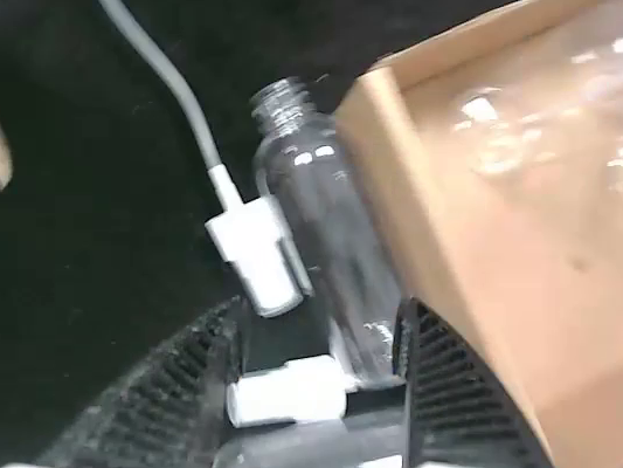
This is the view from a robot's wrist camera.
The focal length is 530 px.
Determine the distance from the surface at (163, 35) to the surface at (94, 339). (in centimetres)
~12.2 cm
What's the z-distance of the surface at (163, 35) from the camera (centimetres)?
~21.0 cm
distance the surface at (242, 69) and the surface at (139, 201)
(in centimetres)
~6.7 cm
